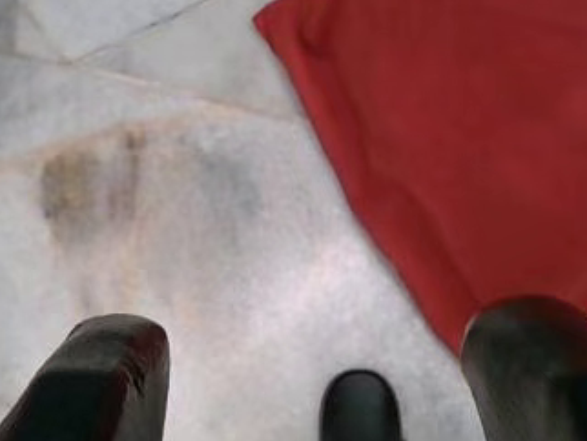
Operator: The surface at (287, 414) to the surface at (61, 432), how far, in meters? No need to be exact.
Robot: about 0.58 m
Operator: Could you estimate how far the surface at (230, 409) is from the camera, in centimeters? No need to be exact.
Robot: about 63 cm
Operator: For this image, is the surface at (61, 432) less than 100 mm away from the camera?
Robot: yes
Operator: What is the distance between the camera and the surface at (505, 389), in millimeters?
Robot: about 90 mm
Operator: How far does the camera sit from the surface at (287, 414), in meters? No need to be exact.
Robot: about 0.62 m
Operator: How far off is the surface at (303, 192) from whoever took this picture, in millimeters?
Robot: about 652 mm
